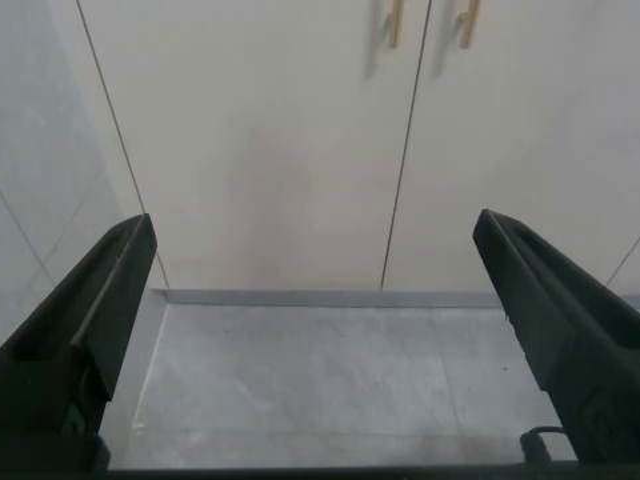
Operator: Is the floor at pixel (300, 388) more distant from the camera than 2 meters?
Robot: no
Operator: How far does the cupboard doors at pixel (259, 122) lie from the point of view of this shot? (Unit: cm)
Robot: 57.7 centimeters
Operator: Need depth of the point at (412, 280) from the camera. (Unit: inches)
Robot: 31.9 inches
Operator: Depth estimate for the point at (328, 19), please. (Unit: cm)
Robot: 49.9 centimeters
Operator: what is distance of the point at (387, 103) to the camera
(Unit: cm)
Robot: 57.5 centimeters
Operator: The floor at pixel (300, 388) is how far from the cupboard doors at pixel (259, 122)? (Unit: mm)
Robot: 471 millimeters
